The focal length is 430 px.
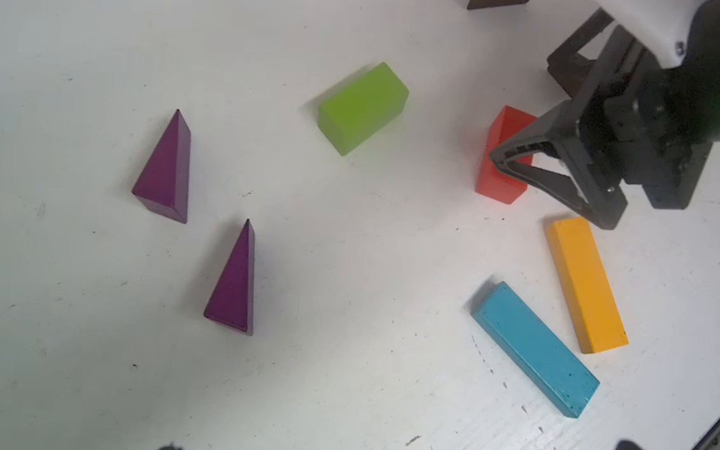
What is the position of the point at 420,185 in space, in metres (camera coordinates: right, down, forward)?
(0.046, -0.028, 0.316)

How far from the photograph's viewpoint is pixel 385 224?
30.4 cm

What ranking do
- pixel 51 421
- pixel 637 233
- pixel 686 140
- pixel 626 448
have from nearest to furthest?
1. pixel 626 448
2. pixel 686 140
3. pixel 51 421
4. pixel 637 233

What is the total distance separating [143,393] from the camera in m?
0.260

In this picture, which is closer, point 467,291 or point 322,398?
point 322,398

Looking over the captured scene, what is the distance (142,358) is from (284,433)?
0.307 feet

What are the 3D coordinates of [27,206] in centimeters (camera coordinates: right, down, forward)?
(-20.5, -1.1, 28.7)

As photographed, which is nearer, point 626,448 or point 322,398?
point 626,448

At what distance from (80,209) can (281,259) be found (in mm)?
129

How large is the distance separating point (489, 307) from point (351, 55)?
0.696 ft

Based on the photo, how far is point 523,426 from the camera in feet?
0.892

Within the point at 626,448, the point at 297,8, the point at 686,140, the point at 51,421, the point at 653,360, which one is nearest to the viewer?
the point at 626,448

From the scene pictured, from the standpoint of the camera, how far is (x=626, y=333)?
0.922ft

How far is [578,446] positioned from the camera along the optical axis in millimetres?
271

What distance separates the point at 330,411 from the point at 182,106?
0.726 ft

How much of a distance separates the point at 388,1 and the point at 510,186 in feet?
0.618

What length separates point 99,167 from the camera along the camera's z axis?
0.982ft

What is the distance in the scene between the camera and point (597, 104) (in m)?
0.187

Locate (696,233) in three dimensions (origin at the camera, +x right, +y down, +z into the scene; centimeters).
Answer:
(28.0, 0.6, 32.8)

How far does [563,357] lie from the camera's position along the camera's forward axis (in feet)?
0.896

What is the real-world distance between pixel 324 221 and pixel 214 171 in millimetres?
82

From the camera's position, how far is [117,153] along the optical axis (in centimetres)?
30.3
